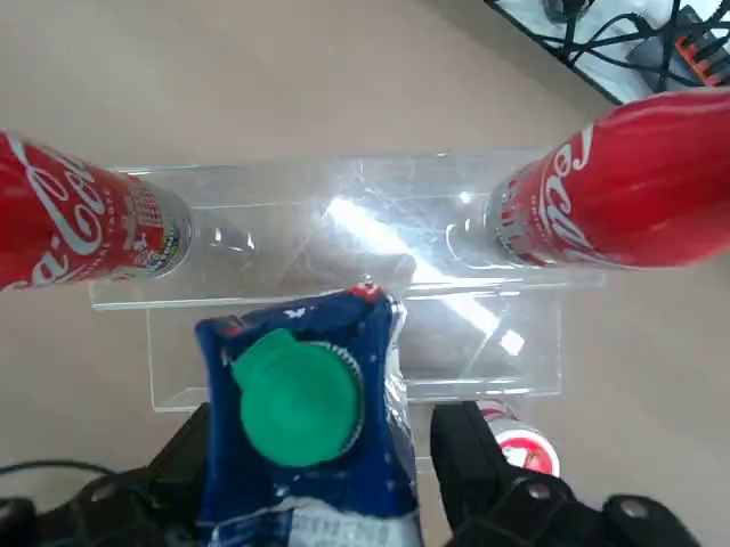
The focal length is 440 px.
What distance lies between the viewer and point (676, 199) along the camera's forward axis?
0.357 feet

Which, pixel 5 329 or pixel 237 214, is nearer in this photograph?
pixel 237 214

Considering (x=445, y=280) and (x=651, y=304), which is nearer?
(x=445, y=280)

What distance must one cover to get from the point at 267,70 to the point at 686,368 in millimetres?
459

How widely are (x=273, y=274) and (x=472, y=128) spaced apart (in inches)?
9.37

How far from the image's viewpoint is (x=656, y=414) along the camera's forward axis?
1.305 feet

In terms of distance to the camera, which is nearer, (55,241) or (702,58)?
(55,241)

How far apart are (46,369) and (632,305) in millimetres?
534

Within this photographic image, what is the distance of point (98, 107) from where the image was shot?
0.39 metres

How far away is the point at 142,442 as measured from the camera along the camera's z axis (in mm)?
402

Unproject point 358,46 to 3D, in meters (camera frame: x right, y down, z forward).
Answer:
(-0.008, -0.202, 0.381)

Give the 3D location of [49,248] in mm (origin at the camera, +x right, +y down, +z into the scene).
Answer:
(-99, -9, 136)

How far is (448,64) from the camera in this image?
38.2 centimetres

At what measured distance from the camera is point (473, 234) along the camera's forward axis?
242 mm

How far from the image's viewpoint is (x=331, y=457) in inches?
4.35

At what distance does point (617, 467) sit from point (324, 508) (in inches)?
15.54

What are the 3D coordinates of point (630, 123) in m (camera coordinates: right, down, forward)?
(0.072, -0.043, 0.120)

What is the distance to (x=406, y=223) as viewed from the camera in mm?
243

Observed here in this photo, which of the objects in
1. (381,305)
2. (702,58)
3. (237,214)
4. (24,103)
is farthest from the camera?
(24,103)

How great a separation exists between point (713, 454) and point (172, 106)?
57.8cm

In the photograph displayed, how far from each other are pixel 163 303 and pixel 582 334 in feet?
1.12

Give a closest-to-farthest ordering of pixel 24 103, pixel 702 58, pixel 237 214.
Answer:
pixel 237 214 → pixel 702 58 → pixel 24 103

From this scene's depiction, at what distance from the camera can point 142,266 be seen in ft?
0.67
